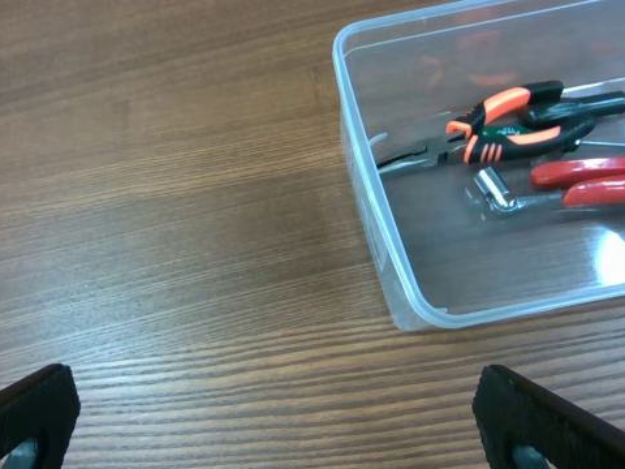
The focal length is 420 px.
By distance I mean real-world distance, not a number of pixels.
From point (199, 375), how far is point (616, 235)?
0.304 m

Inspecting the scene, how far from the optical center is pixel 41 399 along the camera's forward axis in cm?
7.8

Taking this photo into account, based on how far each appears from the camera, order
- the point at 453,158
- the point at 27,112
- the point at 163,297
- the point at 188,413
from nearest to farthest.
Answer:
the point at 188,413
the point at 163,297
the point at 453,158
the point at 27,112

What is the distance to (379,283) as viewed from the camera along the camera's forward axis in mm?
298

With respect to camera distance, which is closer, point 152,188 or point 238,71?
point 152,188

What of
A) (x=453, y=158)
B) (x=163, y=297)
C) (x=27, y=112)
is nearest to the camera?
(x=163, y=297)

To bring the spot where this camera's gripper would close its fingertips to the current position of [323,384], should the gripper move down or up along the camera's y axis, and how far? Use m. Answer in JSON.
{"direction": "down", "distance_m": 0.063}

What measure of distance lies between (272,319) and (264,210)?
0.082m

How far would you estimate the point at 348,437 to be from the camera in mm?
263

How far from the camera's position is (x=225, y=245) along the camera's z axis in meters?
0.308

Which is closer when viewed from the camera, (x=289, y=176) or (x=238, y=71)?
(x=289, y=176)

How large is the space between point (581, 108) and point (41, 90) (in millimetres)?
446

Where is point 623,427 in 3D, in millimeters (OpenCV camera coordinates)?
(186, 116, 267)

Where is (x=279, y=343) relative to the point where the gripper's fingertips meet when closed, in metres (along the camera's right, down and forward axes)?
(-0.014, 0.039, 0.189)

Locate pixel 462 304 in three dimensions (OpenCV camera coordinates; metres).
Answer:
(0.101, 0.047, 0.293)

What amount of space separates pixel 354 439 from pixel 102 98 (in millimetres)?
339

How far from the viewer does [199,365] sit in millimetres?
278

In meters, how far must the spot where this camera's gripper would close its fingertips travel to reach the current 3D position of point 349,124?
0.170

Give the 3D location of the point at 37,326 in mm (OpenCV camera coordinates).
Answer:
(-197, 66, 286)

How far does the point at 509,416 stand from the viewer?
0.279 feet

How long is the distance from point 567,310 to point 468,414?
0.097 metres

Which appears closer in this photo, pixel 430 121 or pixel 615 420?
pixel 615 420

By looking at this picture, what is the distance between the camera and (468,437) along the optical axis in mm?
264

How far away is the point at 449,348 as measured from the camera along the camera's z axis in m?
0.283

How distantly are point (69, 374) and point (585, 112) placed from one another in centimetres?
36.5

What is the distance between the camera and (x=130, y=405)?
268mm

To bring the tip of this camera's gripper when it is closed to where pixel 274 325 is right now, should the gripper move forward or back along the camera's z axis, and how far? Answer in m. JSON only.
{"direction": "forward", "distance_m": 0.193}
